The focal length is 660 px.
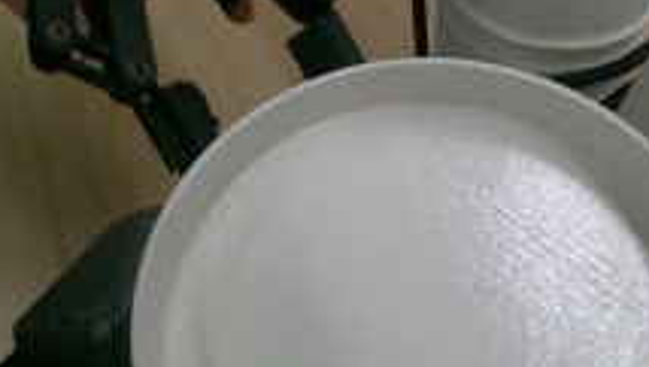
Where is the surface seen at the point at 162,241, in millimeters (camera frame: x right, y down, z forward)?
(-19, 7, 79)

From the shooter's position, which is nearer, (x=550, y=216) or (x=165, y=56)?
(x=550, y=216)

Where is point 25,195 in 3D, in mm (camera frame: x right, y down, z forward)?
(-172, 7, 390)

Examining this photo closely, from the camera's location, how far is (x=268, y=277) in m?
0.08

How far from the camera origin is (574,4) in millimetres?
227

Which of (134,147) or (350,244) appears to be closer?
(350,244)

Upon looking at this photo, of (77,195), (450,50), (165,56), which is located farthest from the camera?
(165,56)

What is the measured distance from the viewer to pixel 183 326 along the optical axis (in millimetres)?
77

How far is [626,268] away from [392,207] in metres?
0.03

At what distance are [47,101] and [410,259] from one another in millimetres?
399

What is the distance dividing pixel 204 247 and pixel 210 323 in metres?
0.01

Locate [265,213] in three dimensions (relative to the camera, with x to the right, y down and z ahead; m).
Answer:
(-0.007, 0.004, 0.084)

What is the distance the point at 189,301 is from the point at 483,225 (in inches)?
1.46

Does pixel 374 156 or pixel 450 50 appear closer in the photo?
pixel 374 156

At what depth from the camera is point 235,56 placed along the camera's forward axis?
1.439ft

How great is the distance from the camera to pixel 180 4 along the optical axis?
1.535 ft

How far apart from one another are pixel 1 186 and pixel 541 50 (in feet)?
1.03

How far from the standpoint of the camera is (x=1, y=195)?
391mm

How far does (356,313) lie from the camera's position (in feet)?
0.25

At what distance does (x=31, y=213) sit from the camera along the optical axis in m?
0.38

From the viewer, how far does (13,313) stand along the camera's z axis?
1.151ft

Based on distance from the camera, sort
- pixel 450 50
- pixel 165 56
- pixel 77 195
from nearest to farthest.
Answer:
1. pixel 450 50
2. pixel 77 195
3. pixel 165 56
